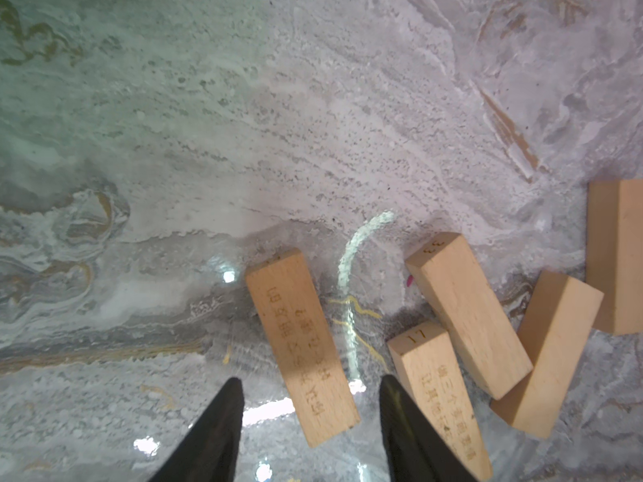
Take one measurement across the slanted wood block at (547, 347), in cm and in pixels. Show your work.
Real size ≈ 7.4 cm
Endpoints: (517, 428), (574, 278)
Size in the image = √((574 − 517)² + (428 − 278)²) = 160 px
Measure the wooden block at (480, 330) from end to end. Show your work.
Real size ≈ 7.8 cm
Endpoints: (430, 242), (512, 386)
Size in the image = √((512 − 430)² + (386 − 242)²) = 166 px
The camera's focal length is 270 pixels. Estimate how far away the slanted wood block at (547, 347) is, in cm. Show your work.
Depth = focal length × real size / size in the image = 270 × 7.4 / 160 = 12.5 cm
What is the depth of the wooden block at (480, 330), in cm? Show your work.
Depth = focal length × real size / size in the image = 270 × 7.8 / 166 = 12.7 cm
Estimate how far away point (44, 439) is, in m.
0.110
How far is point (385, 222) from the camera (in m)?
0.130
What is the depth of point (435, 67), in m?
0.129
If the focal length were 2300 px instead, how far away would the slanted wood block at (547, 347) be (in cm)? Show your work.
Depth = focal length × real size / size in the image = 2300 × 7.4 / 160 = 106.4 cm
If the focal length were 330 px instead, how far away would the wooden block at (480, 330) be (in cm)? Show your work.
Depth = focal length × real size / size in the image = 330 × 7.8 / 166 = 15.5 cm
